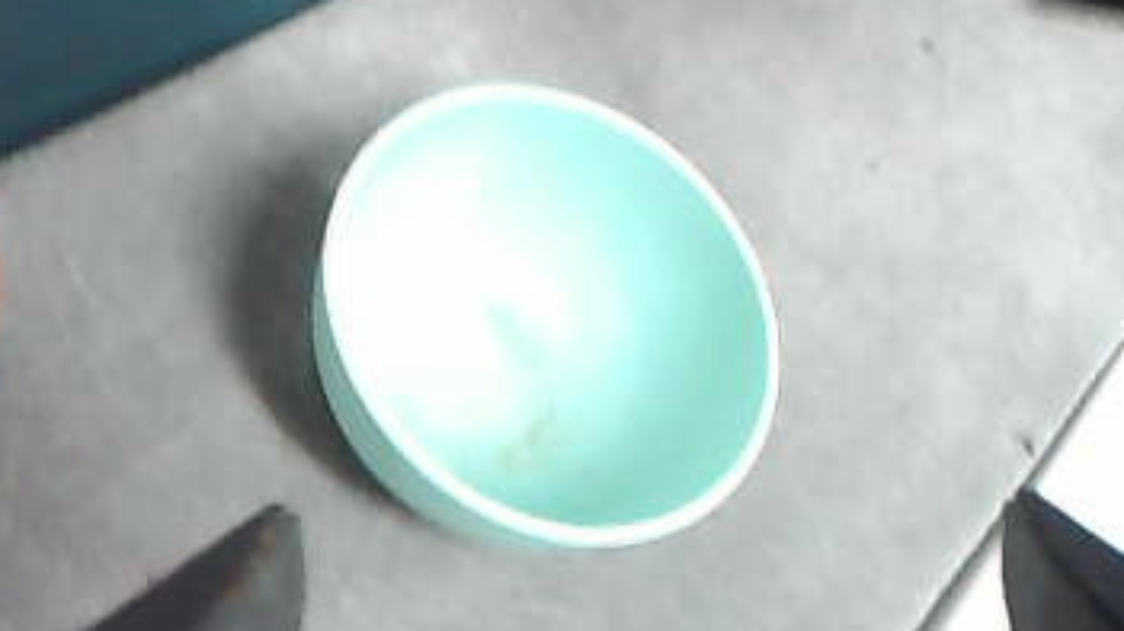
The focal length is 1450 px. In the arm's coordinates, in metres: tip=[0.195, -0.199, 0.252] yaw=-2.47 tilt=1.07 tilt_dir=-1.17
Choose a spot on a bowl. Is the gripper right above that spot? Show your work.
Bowl: at (545, 318)
Where the gripper would land: below the image
Error right in the image ≈ 0.070 m
Error up in the image ≈ 0.169 m
Image right, in the arm's axes = (cos(yaw), sin(yaw)) = (cos(-2.47), sin(-2.47)) = (-0.783, -0.622)
Image up, in the arm's axes = (-sin(yaw), cos(yaw)) = (0.622, -0.783)
Move = error right * image right + error up * image up = 0.070 * (-0.783, -0.622) + 0.169 * (0.622, -0.783) = (0.050, -0.176) m
Target = tip + move = (0.195, -0.199) + (0.050, -0.176) = (0.245, -0.375) m
Distance to move = sqrt(0.050^2 + (-0.176)^2) = 0.183 m
Lined up (within 0.02 m)? 0.183 >= 0.02, so no
